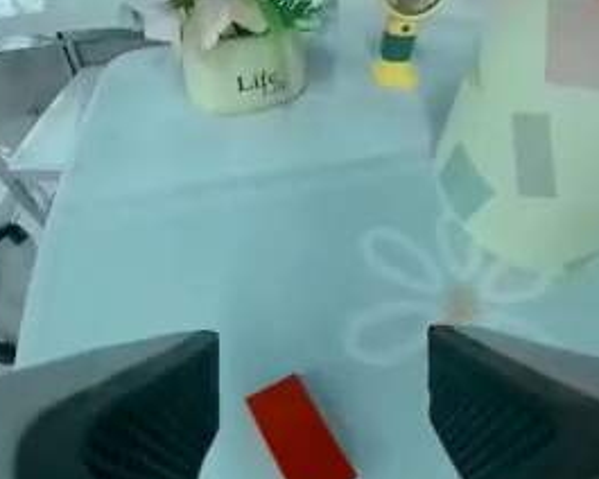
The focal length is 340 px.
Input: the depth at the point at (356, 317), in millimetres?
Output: Approx. 212 millimetres.
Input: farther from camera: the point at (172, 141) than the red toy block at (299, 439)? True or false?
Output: True.
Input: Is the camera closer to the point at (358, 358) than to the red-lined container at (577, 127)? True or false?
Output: False.
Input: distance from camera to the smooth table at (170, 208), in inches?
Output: Approx. 10.0 inches.
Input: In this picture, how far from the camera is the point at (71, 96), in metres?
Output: Approx. 1.120 metres.
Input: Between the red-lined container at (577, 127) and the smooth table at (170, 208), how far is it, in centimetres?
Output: Approx. 26.8 centimetres.
